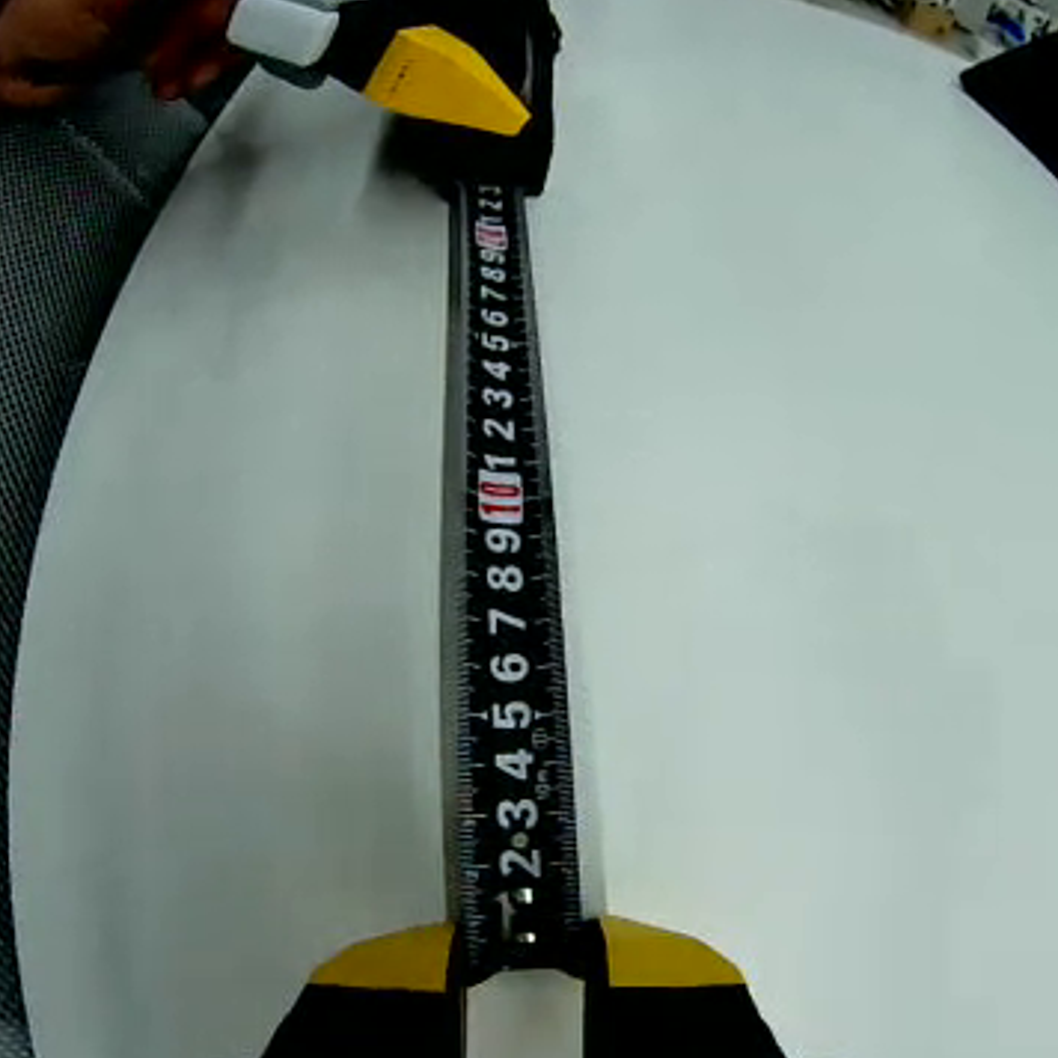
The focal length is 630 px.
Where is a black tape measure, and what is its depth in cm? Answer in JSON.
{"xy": [515, 824], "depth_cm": 11.5}
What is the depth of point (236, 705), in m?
0.14
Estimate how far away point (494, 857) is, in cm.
11.2
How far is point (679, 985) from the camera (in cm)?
8.0
